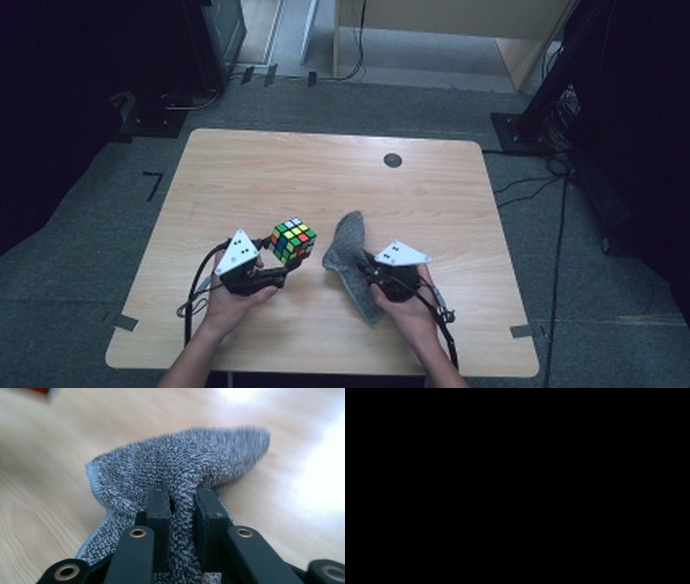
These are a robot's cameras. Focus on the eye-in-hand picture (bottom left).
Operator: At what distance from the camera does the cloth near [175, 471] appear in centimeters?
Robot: 11.5 centimeters
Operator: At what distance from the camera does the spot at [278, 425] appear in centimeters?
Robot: 26.3 centimeters
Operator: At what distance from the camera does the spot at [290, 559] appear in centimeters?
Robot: 15.2 centimeters
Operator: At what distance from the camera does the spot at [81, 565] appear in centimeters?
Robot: 5.7 centimeters
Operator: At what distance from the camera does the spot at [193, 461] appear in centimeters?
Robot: 12.0 centimeters
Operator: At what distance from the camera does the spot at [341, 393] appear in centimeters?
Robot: 31.8 centimeters
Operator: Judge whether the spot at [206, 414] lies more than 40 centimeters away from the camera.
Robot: no
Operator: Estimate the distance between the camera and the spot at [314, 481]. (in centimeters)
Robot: 20.4 centimeters
